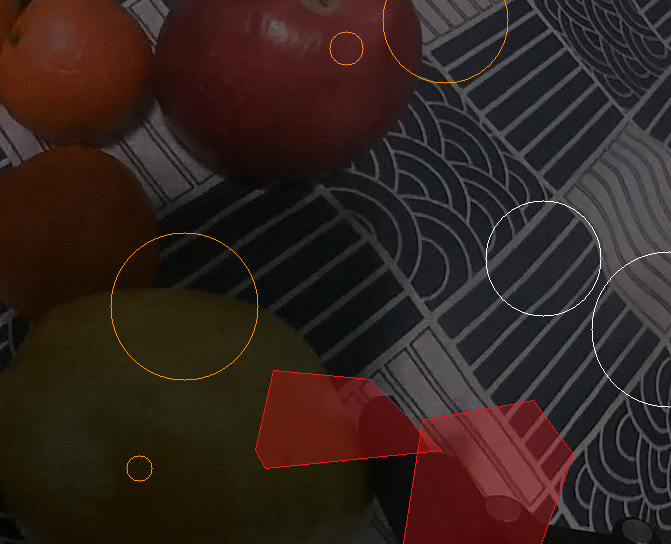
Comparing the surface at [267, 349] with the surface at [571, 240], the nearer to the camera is the surface at [267, 349].
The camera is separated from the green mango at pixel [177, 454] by 7.5 cm.
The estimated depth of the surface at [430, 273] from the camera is 16.1 cm.
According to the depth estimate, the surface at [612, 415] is 16.7 cm from the camera.
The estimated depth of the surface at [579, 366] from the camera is 16.9 cm.
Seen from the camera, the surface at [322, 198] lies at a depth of 15.9 cm.
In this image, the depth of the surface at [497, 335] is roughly 16.3 cm.
